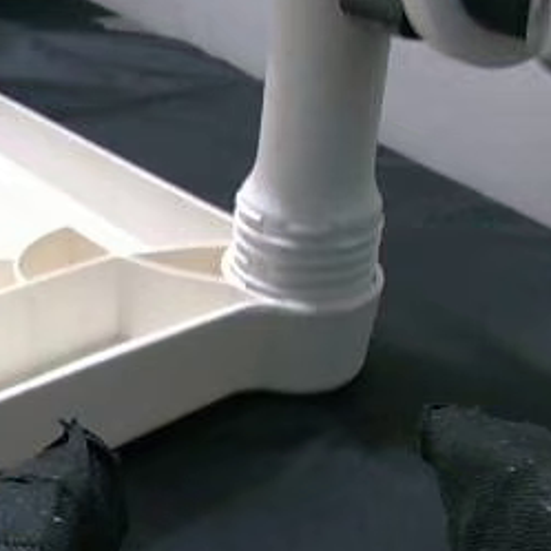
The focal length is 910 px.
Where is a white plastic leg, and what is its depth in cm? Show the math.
Pixel: (306, 204)
Endpoints: (300, 304), (340, 6)
Apparent size = √((340 − 300)² + (304 − 6)²) = 301 px
True size ≈ 9.2 cm
Distance = focal length × true size ÷ apparent size = 910 × 9.2 ÷ 301 = 27.8 cm
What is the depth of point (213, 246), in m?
0.327
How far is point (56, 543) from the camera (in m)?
0.078
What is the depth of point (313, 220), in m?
0.287
